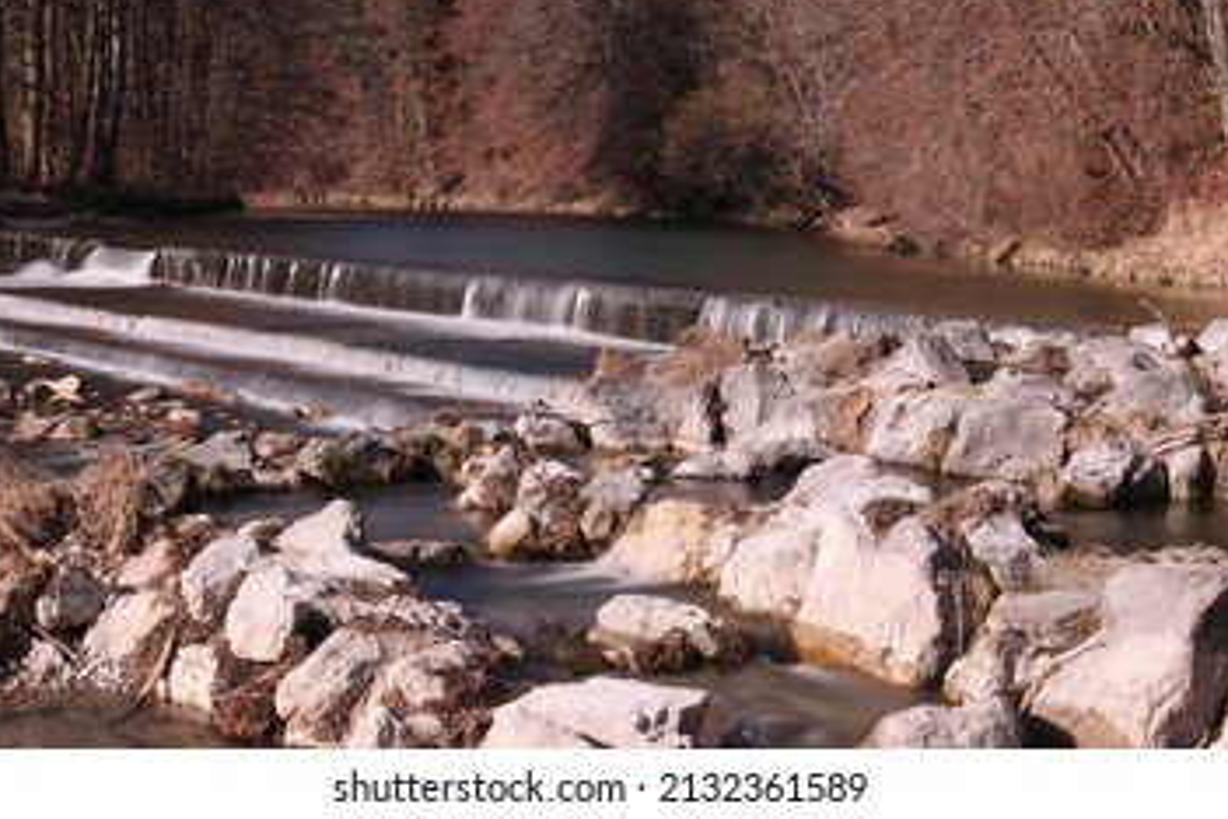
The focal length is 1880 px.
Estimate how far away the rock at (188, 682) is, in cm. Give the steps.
Opposite edges: (193, 644), (193, 709)
Real span ≈ 24.8 cm
Span in pixels = 709 − 644 = 65 px
Depth = focal length × real span / span in pixels = 1880 × 24.8 / 65 = 717.3 cm
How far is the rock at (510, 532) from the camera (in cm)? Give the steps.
Opposite edges: (486, 533), (535, 533)
Real span ≈ 24.8 cm
Span in pixels = 535 − 486 = 49 px
Depth = focal length × real span / span in pixels = 1880 × 24.8 / 49 = 951.5 cm
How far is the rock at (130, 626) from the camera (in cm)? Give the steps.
Opposite edges: (160, 589), (90, 661)
Real span ≈ 40.5 cm
Span in pixels = √((160 − 90)² + (661 − 589)²) = 100 px
Depth = focal length × real span / span in pixels = 1880 × 40.5 / 100 = 761.4 cm
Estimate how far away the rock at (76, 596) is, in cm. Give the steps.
Opposite edges: (89, 572), (46, 631)
Real span ≈ 30.4 cm
Span in pixels = √((89 − 46)² + (631 − 572)²) = 73 px
Depth = focal length × real span / span in pixels = 1880 × 30.4 / 73 = 782.9 cm
